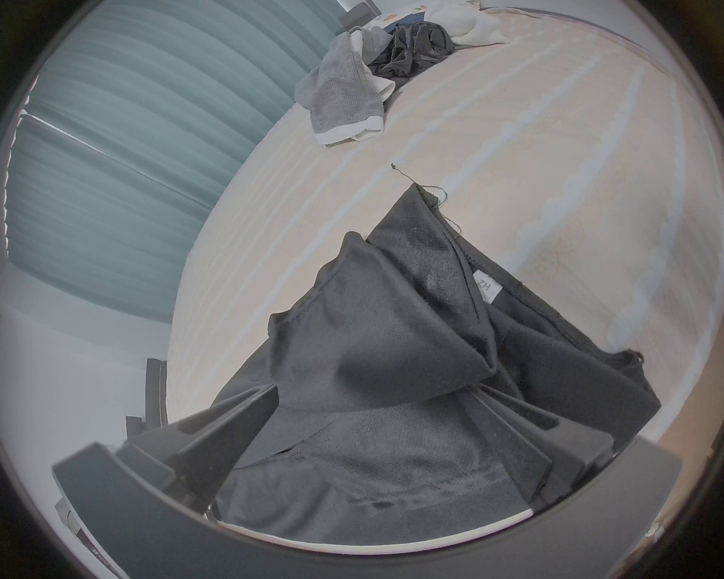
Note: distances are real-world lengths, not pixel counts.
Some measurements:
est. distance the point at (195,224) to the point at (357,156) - 173.0 centimetres
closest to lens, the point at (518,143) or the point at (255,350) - The point at (518,143)
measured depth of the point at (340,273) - 17.4 centimetres
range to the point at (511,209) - 10.9 centimetres
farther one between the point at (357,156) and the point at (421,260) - The point at (357,156)
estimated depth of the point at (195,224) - 124.4 centimetres
